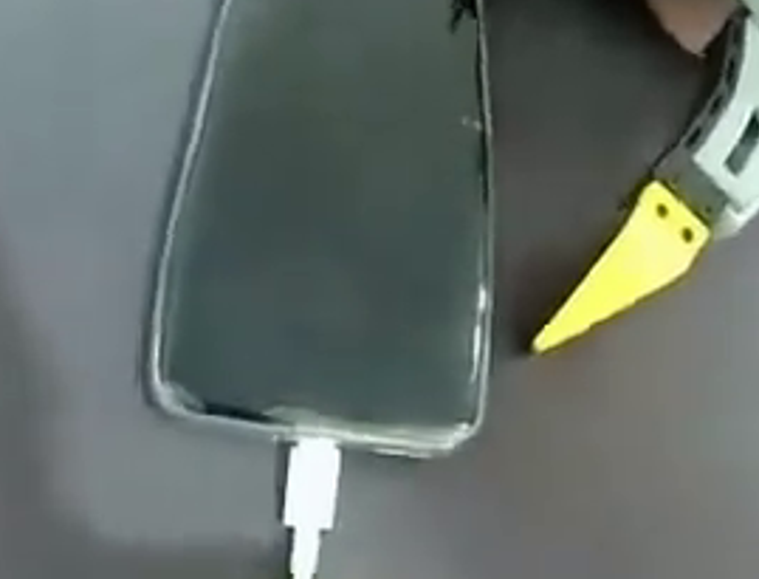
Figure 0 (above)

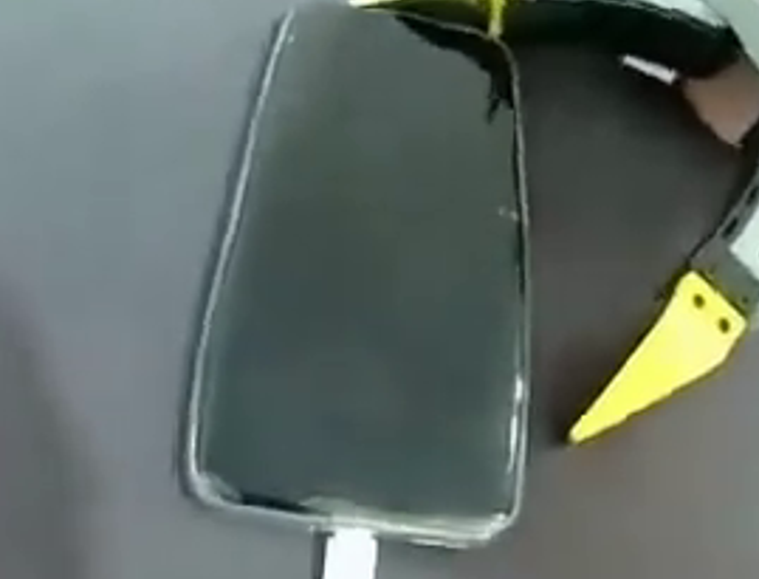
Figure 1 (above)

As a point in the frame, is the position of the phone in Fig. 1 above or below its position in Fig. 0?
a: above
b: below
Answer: b
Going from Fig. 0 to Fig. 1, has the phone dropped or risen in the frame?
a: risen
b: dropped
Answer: b
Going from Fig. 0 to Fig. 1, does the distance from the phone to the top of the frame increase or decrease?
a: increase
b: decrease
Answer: a
